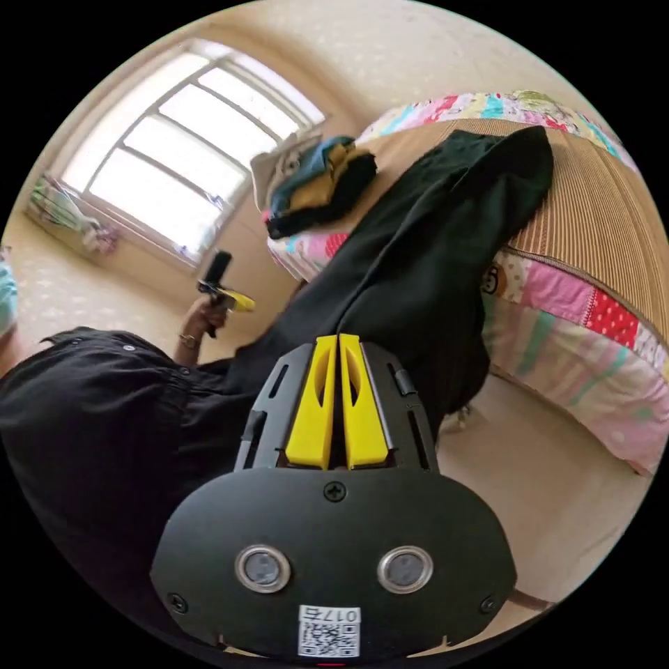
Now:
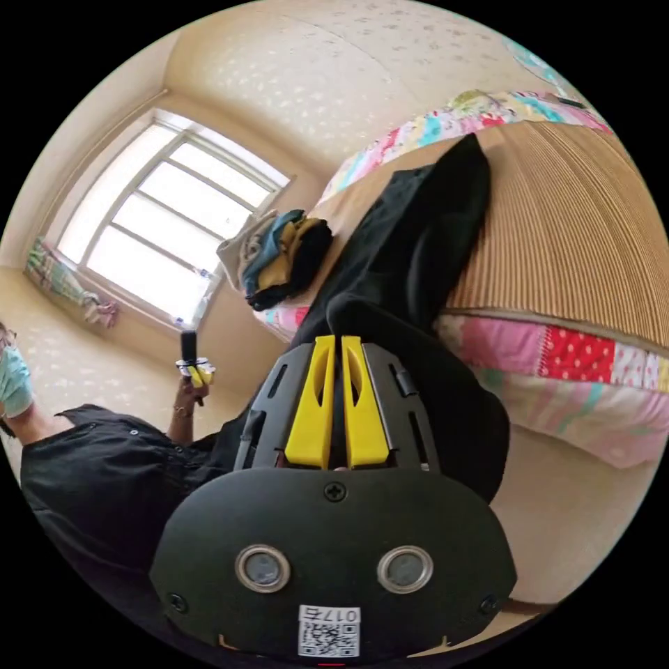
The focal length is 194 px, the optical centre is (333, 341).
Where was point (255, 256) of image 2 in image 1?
[293, 172]
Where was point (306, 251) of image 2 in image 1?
[348, 179]
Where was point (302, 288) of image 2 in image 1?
[336, 216]
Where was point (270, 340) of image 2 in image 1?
[282, 278]
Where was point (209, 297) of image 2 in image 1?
[219, 225]
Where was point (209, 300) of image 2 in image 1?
[218, 229]
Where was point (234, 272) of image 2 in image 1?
[263, 189]
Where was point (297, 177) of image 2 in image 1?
[333, 116]
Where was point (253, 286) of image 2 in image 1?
[284, 204]
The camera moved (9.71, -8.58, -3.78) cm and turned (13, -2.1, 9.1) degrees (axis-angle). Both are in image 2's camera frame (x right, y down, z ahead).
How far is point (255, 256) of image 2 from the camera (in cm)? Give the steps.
In image 1: (293, 172)
Lens distortion: too large to triangulate
Depth ≈ 61.8 cm
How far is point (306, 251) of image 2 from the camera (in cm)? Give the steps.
In image 1: (348, 179)
Lens distortion: too large to triangulate
Depth ≈ 63.1 cm
